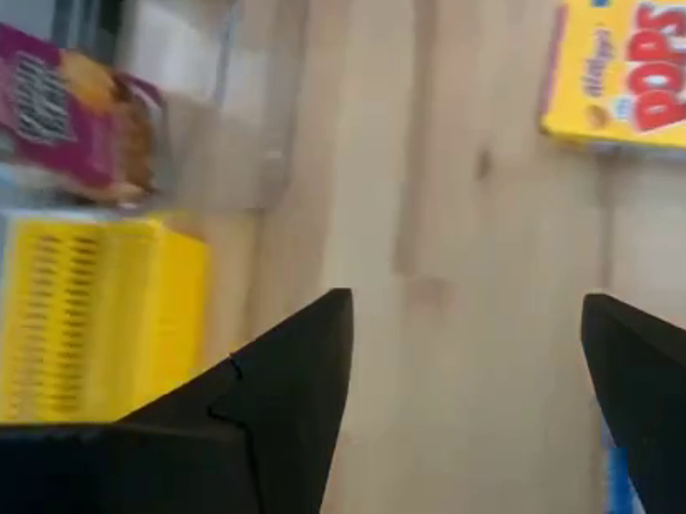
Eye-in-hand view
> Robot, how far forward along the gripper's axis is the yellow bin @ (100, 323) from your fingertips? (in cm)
22.4
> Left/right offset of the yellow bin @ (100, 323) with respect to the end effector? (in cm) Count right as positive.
-23.1
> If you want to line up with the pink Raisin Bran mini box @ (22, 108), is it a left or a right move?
left
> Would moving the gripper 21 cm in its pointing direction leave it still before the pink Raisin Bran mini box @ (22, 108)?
No
